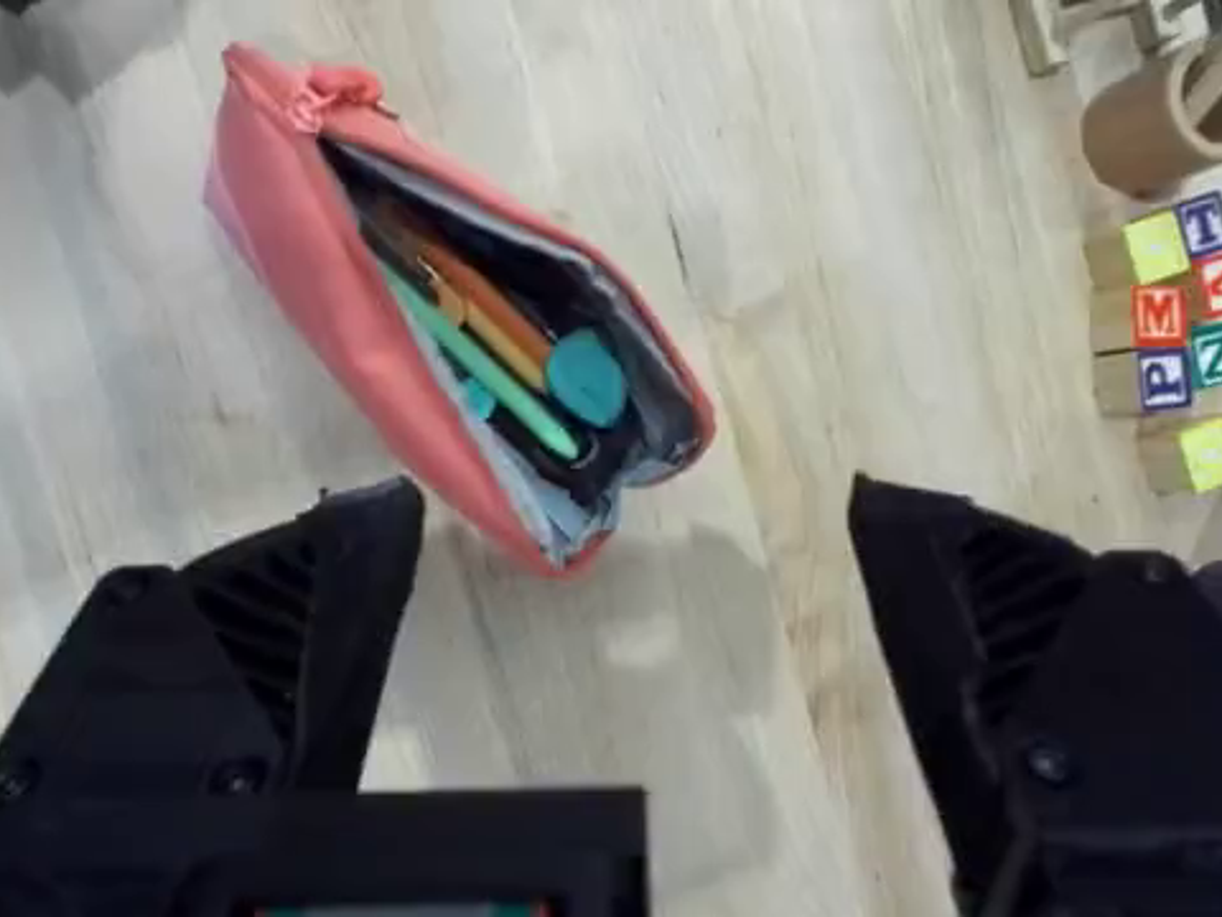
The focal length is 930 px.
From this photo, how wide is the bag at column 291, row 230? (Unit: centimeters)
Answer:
9 centimeters
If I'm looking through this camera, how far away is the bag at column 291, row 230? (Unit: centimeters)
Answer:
32 centimeters
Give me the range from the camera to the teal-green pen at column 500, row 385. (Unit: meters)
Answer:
0.37 meters
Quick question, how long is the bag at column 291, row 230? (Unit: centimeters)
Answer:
21 centimeters
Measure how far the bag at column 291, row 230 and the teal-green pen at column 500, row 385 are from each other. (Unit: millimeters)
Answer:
97 millimeters
